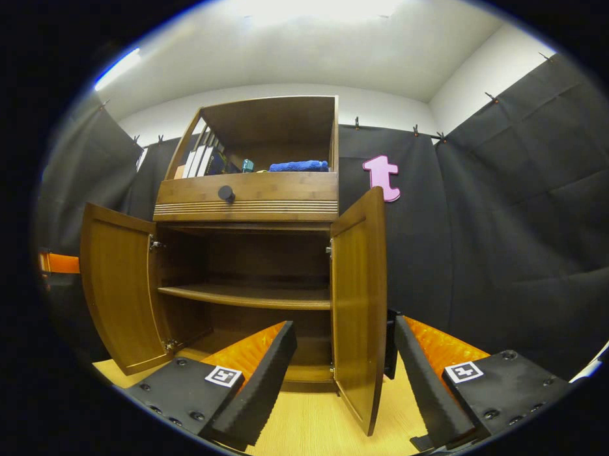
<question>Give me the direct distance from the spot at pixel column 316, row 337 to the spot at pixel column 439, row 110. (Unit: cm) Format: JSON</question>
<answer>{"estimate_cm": 268.1}</answer>
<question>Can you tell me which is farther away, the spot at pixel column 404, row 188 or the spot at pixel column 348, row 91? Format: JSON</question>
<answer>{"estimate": "spot at pixel column 348, row 91"}</answer>
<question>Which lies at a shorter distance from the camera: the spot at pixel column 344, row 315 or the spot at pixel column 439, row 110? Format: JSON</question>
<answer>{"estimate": "spot at pixel column 344, row 315"}</answer>
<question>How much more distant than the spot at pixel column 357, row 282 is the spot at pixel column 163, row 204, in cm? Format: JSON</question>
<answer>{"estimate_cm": 24.4}</answer>
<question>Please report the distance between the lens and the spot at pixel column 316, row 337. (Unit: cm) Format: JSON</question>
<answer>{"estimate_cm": 82.8}</answer>
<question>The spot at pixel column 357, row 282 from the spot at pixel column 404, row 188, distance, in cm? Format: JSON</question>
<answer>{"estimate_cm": 92.6}</answer>
